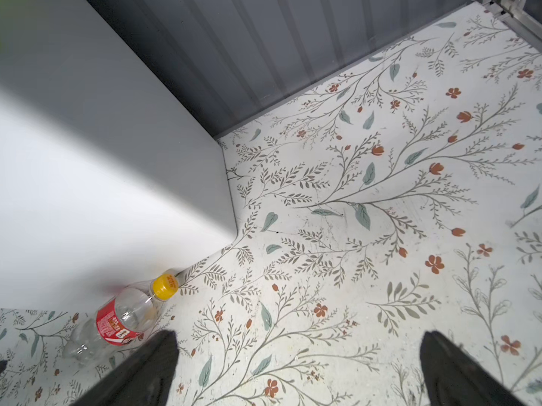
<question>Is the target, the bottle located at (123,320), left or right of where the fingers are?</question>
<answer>Left</answer>
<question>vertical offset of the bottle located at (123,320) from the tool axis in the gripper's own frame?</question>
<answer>0.181 meters down</answer>
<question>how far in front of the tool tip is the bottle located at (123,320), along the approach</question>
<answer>0.161 meters</answer>
